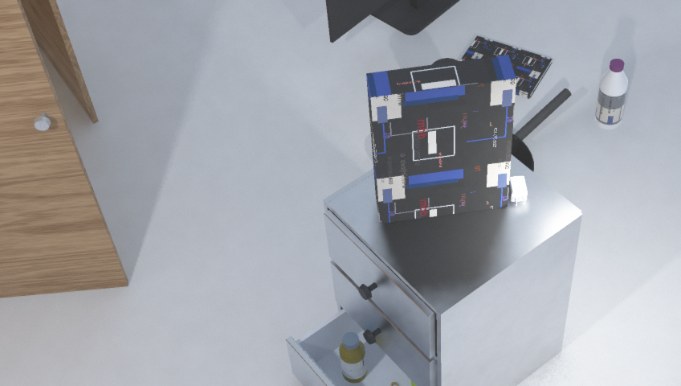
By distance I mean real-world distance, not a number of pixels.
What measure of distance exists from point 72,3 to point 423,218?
1489 mm

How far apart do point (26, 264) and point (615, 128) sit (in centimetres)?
131.2

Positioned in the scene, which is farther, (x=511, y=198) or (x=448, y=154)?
(x=511, y=198)

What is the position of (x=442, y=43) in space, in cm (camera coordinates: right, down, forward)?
(25.1, -37.0, 265.5)

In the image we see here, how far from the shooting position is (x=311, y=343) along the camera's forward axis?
202.1 centimetres

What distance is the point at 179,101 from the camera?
259.0cm

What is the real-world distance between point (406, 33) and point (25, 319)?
3.756 ft

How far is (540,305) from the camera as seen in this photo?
186.5 centimetres

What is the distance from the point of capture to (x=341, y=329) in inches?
81.16

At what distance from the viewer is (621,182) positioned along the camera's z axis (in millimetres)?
2325

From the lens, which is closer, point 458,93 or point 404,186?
point 458,93

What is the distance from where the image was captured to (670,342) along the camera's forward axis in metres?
2.061

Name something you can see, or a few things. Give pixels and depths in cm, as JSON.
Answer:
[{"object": "bottle", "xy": [611, 96], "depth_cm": 235.0}, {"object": "box", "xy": [442, 137], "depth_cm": 162.6}]

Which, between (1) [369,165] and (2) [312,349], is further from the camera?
(1) [369,165]

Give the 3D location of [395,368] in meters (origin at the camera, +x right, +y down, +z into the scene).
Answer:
(0.105, 0.335, 2.055)

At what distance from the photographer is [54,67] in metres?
2.697

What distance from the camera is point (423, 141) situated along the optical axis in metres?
1.627

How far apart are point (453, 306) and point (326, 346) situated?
0.473 m
